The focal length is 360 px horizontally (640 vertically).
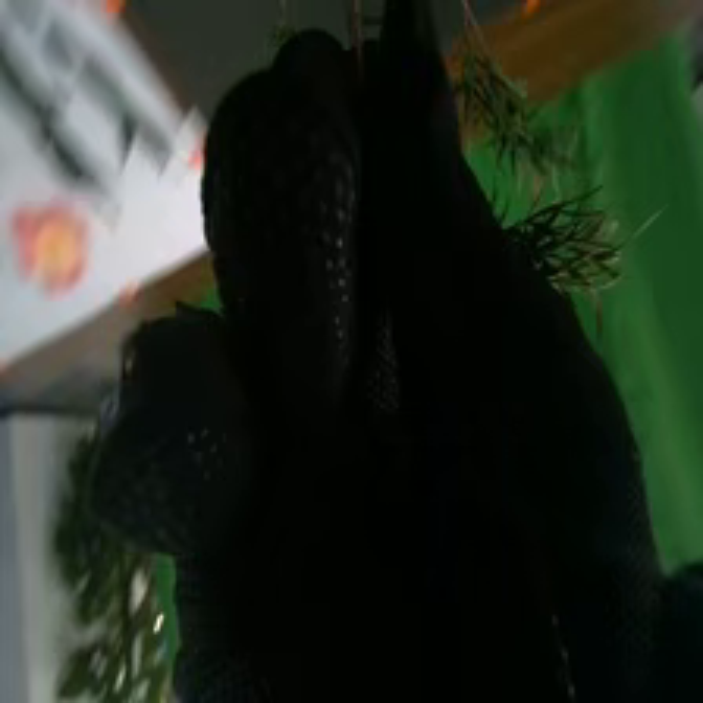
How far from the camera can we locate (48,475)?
2.47m

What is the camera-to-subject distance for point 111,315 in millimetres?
390

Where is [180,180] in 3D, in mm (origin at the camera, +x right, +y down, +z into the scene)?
(-142, -77, 286)

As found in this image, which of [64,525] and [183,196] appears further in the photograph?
[64,525]

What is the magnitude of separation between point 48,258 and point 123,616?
3.10m

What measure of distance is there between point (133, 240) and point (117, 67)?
0.432 feet

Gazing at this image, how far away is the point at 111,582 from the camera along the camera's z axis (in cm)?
267.4

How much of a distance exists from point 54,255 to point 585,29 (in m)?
0.47

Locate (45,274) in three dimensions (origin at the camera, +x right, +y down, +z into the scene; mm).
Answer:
(-246, -33, 279)

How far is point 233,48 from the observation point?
8.87 inches

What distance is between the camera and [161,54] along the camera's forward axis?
0.690 ft

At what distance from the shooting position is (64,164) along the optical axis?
23.8 cm

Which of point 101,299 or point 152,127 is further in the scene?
point 101,299

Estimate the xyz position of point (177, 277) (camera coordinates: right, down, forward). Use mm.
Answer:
(-195, -44, 387)

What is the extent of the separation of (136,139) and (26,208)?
0.285ft

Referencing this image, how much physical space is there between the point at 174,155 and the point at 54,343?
9.61 inches

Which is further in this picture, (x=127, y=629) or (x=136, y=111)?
(x=127, y=629)

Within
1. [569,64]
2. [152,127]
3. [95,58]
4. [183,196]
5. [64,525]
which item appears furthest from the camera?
[64,525]

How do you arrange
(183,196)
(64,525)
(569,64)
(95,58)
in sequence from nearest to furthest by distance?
1. (95,58)
2. (183,196)
3. (569,64)
4. (64,525)

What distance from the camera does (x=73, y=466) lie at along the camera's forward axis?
261.8cm

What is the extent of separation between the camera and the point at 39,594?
7.682 feet

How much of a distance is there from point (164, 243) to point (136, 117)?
4.44 inches

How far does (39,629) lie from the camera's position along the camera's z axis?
2320 mm
